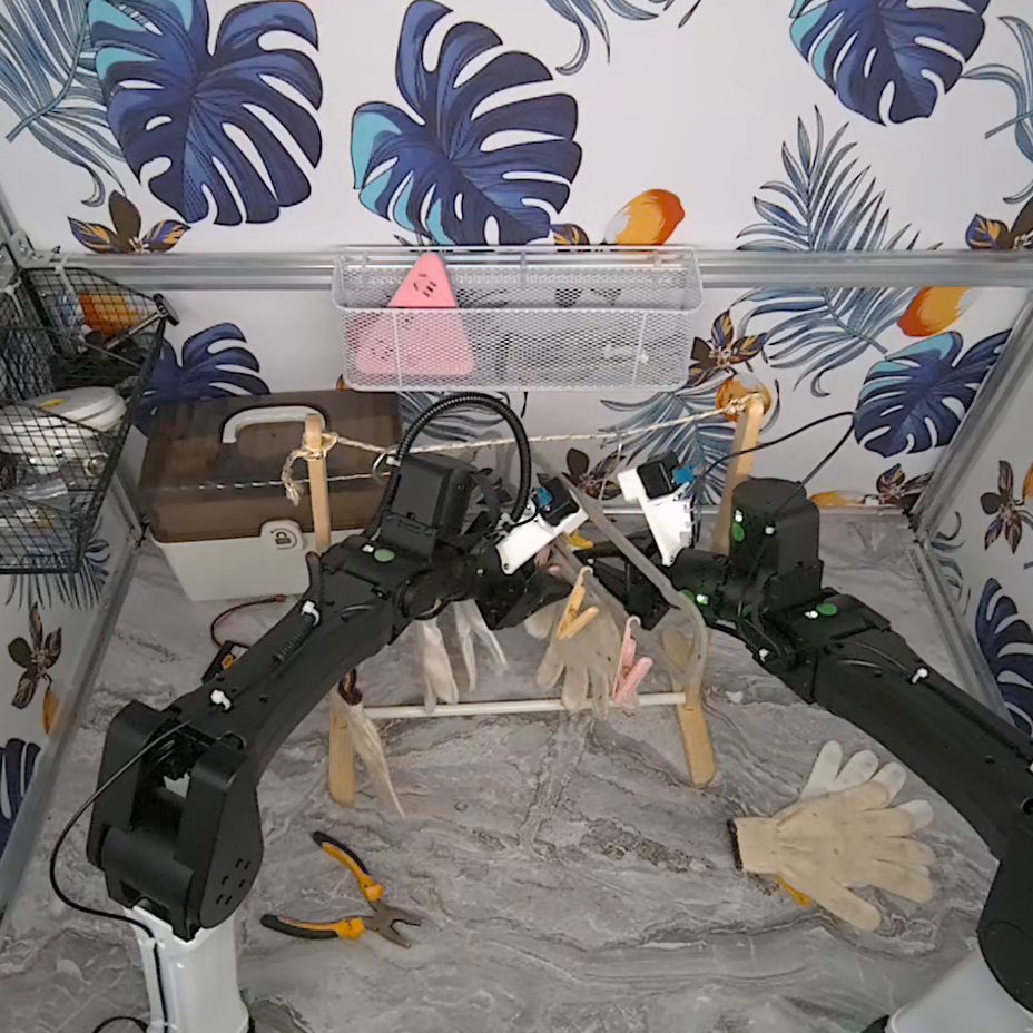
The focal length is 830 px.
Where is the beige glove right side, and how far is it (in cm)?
(838, 846), 90.4 cm
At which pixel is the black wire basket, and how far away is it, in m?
(2, 454), 0.846 m
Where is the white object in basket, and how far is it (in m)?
(61, 426), 0.811 m
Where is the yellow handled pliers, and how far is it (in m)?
(380, 916), 0.858 m
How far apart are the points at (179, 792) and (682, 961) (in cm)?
58.5
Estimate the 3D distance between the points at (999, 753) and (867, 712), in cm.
9.2
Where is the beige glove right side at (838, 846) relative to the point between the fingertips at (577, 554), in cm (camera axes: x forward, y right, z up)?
9.6, 29.5, -31.1
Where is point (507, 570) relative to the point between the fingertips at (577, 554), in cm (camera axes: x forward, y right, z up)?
-4.5, -6.9, -1.7
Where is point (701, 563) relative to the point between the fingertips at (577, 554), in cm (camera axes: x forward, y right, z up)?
-8.7, 9.9, -1.3
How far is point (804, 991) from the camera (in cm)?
83.0
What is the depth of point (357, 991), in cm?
82.8
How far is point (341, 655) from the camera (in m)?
0.595
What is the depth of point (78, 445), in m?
0.833
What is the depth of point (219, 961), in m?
0.599
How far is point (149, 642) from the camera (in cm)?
109.3
